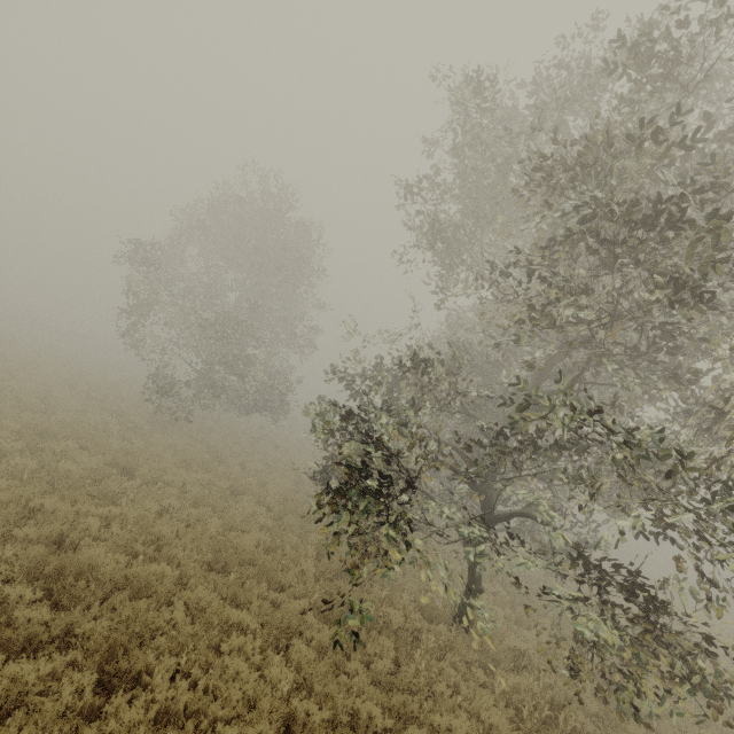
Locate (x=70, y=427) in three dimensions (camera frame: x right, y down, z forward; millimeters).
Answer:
(-11959, 2429, 14805)

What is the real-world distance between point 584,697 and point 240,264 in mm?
22476

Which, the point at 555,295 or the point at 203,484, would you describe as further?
the point at 203,484

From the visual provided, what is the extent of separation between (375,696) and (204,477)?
1054 centimetres

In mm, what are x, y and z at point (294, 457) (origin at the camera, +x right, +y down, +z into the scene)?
(-4831, 5972, 24344)

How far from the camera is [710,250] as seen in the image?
4.22 meters

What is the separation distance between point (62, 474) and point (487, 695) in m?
11.4

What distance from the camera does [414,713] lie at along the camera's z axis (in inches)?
238

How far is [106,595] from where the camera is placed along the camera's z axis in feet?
21.7

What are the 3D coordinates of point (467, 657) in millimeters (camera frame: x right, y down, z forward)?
(2356, 6826, 8617)

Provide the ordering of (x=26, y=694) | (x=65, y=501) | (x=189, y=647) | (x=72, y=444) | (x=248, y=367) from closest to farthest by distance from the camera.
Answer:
(x=26, y=694) < (x=189, y=647) < (x=65, y=501) < (x=72, y=444) < (x=248, y=367)

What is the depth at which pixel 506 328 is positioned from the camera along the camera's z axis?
7605 millimetres

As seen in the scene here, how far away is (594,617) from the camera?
620 cm

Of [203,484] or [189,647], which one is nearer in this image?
[189,647]

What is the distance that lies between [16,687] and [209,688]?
231 cm

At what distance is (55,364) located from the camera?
26.2 meters

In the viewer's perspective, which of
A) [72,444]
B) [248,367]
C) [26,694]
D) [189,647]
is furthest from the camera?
[248,367]

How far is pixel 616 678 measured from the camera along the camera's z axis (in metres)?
5.96

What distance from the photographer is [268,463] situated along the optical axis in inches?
763

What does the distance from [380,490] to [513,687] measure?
560cm
